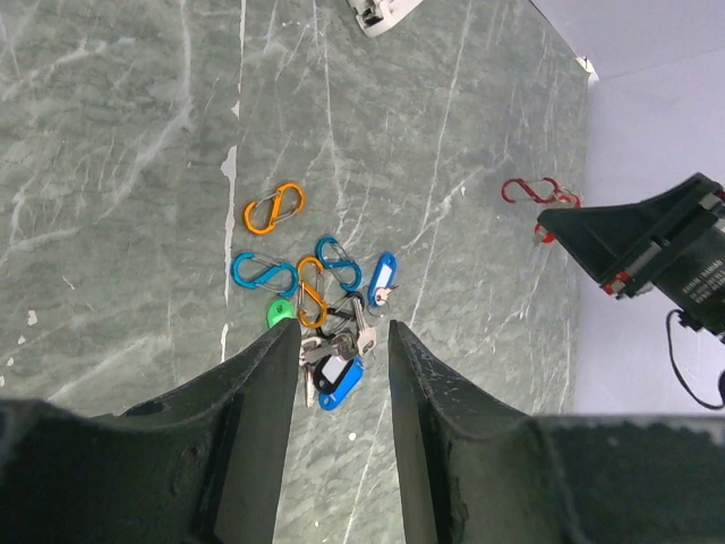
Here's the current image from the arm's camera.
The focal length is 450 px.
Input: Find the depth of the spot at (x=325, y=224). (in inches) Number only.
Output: 13.2
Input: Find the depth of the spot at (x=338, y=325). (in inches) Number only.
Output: 13.6
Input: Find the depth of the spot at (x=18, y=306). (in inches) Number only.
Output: 8.2
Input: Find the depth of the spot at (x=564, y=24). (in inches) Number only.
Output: 24.5
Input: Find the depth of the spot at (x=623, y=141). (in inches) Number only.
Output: 28.4
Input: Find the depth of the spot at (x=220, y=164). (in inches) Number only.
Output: 10.9
